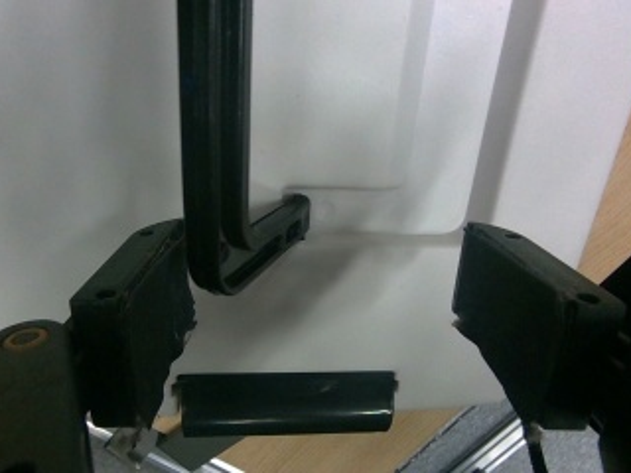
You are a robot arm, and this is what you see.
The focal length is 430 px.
From where the camera stands, is the spot at (618,383) or the spot at (434,178) closer?
Answer: That would be the spot at (618,383).
Could you check which is nearer to the camera, the spot at (616,265) or the spot at (139,101)?
Answer: The spot at (139,101) is in front.
How much distance lies between the spot at (618,383) and the spot at (139,101), point to point?
Answer: Estimated: 0.113 m.
